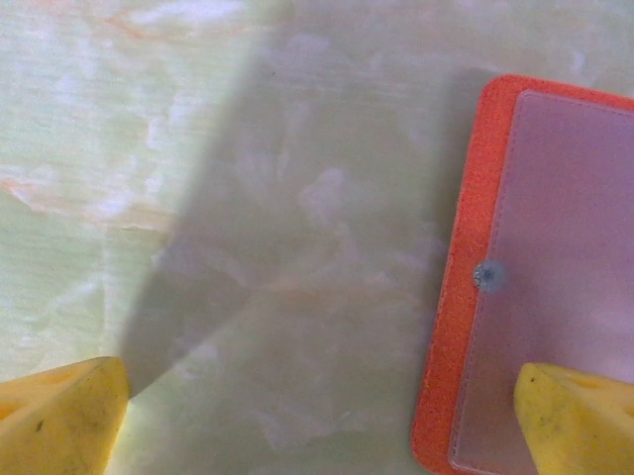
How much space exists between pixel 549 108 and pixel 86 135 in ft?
0.395

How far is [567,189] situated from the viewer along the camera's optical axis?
3.88 inches

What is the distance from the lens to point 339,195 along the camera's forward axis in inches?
4.08

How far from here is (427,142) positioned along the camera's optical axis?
10.7 cm

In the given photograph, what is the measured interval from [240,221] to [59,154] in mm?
49

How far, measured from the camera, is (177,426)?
95 millimetres

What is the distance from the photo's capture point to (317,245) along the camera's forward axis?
4.01 inches

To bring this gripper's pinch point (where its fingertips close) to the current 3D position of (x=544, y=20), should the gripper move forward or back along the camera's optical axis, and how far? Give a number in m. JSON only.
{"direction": "forward", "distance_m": 0.018}

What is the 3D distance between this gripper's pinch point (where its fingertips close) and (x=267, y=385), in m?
0.016

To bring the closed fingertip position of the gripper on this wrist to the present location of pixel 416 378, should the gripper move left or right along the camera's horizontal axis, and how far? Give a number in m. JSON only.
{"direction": "right", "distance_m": 0.025}

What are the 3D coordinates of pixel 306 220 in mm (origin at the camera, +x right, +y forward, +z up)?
(-3, 102, 4)

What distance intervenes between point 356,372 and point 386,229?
0.125 ft

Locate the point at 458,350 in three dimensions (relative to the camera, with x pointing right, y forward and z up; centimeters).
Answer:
(3.5, 9.6, -2.8)

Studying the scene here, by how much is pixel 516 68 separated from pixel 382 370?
0.093 meters

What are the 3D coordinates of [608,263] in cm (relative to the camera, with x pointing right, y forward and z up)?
(7.5, 9.8, -0.7)

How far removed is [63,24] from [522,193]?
128mm

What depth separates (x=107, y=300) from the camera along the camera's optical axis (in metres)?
0.097

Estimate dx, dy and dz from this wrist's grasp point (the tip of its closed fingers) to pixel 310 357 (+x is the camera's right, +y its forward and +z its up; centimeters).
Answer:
(-0.3, 0.4, -0.1)

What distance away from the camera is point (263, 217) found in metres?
0.102

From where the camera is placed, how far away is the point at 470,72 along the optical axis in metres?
0.110

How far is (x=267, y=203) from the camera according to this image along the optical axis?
0.102 meters
